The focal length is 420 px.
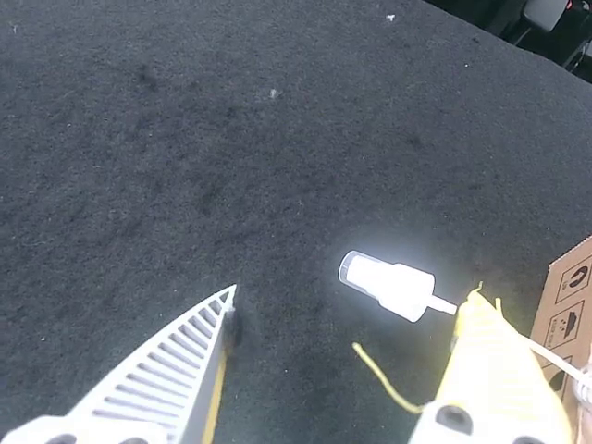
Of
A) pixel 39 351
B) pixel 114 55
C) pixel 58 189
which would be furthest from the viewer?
pixel 114 55

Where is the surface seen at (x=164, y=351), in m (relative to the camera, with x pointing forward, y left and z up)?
(0.100, 0.029, -0.032)

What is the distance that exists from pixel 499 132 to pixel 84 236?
284mm

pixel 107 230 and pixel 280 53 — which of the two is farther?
pixel 280 53

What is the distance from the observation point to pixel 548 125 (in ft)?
1.064

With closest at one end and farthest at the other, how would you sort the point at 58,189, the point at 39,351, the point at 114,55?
1. the point at 39,351
2. the point at 58,189
3. the point at 114,55

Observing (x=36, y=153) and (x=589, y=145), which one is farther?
(x=589, y=145)

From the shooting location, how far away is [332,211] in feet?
0.805

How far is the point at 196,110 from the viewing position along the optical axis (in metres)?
0.268

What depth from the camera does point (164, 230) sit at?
220 mm

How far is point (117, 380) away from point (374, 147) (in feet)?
0.745

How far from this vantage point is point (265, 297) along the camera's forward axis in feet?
0.690

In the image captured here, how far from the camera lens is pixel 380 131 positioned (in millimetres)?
288

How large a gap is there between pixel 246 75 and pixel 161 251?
145mm

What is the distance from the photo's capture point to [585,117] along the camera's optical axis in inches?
13.34

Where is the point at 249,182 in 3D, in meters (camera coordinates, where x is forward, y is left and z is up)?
(0.245, 0.022, 0.020)

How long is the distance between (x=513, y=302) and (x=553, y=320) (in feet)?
0.099

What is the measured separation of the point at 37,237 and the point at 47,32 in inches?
6.18

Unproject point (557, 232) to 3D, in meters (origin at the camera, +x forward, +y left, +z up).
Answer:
(0.267, -0.172, -0.010)

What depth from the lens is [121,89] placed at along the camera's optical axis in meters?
0.266

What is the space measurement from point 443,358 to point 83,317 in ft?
0.566

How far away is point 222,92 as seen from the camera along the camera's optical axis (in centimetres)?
28.0

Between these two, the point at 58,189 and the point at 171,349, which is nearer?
the point at 171,349
